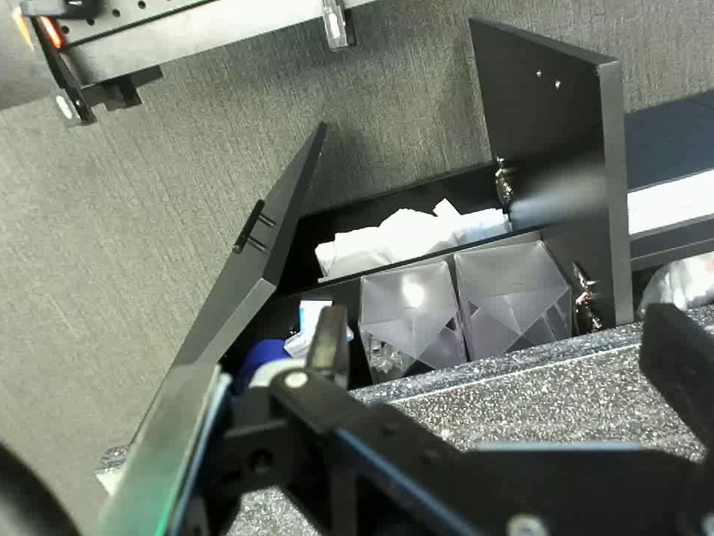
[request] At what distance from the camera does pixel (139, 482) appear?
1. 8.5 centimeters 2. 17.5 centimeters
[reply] 1.
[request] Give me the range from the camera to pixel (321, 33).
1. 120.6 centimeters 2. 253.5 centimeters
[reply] 1.
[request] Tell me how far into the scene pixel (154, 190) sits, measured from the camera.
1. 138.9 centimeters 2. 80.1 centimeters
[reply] 1.
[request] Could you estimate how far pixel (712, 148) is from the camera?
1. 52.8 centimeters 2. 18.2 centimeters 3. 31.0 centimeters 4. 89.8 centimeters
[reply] 4.
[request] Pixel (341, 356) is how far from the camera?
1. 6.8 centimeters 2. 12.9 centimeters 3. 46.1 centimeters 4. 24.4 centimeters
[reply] 2.
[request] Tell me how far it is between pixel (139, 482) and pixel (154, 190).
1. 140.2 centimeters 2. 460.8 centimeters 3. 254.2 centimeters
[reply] 1.
